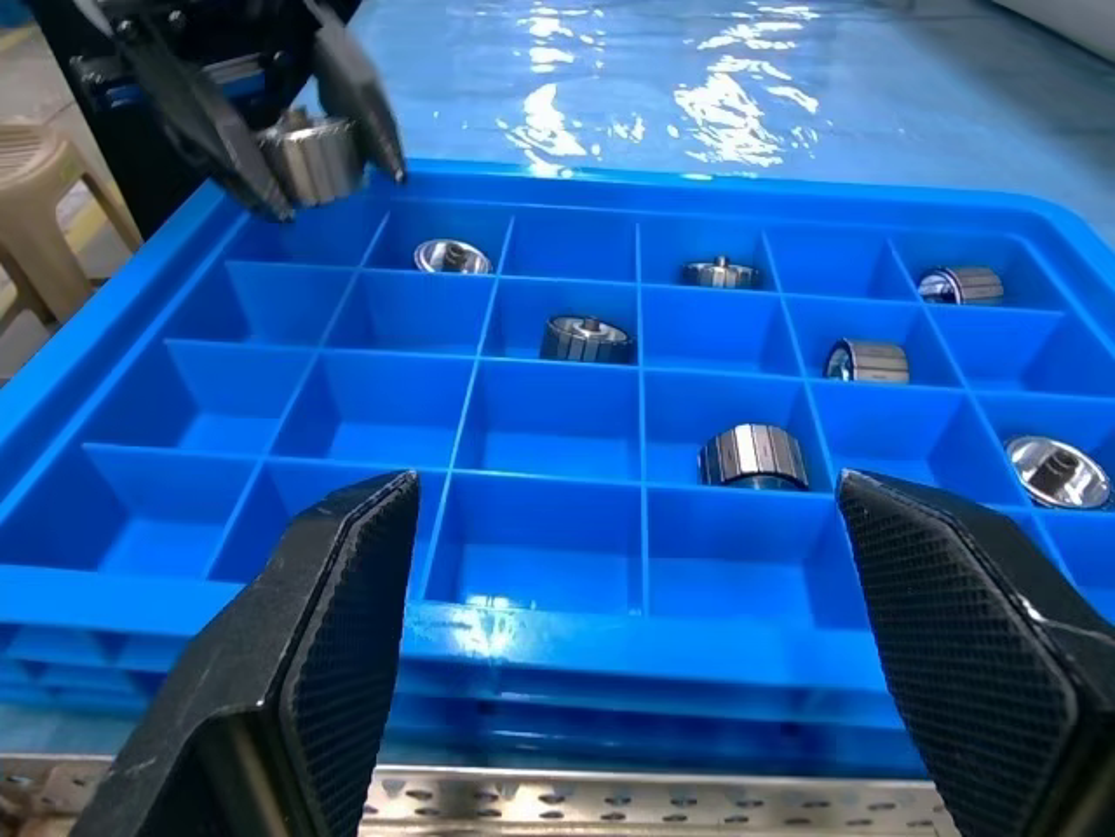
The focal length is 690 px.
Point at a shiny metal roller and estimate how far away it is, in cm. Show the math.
Location: (750, 454)
Endpoints: (699, 456), (802, 456)
Apparent span = 802 - 699 = 103 px
Real span ≈ 3.1 cm
Distance from the camera = focal length × real span / apparent span = 690 × 3.1 / 103 = 20.8 cm
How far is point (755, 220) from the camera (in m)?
0.30
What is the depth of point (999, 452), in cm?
21.2
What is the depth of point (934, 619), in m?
0.08
